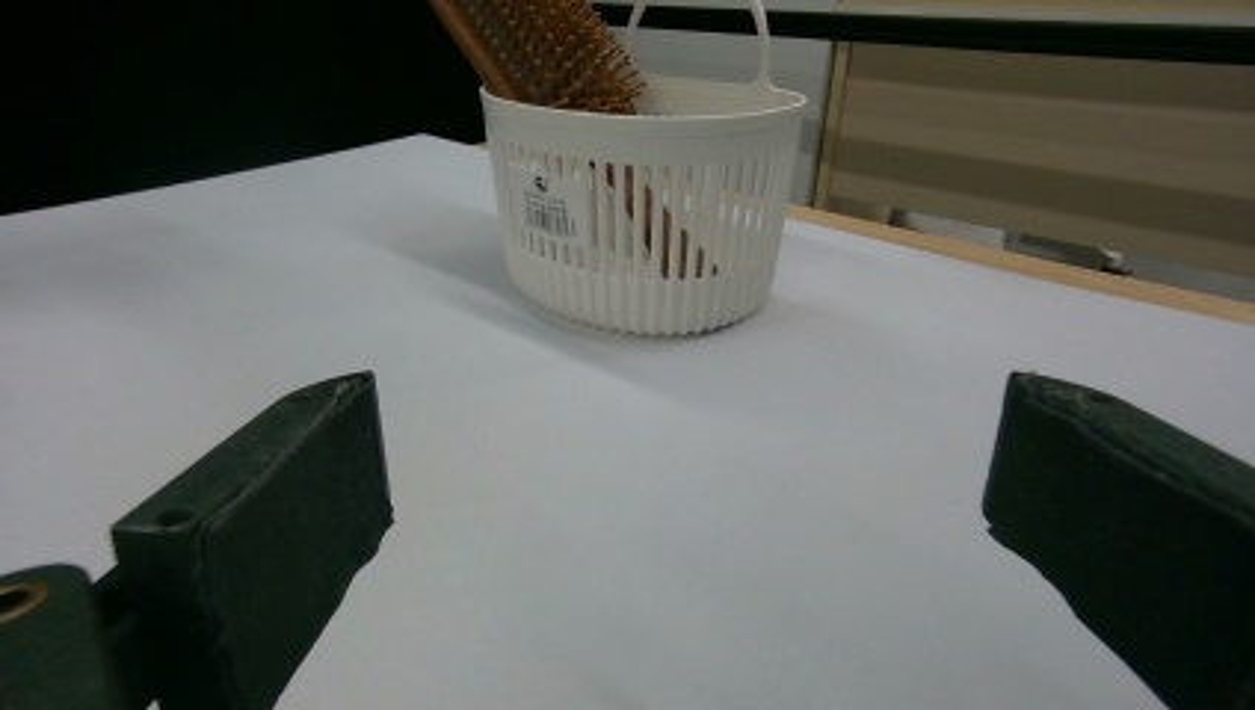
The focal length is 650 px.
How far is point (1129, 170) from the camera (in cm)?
113.2
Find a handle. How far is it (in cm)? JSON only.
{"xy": [765, 42], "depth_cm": 30.3}
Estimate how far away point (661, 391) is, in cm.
26.8
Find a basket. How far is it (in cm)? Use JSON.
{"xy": [643, 196], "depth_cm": 26.5}
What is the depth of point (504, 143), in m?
0.289
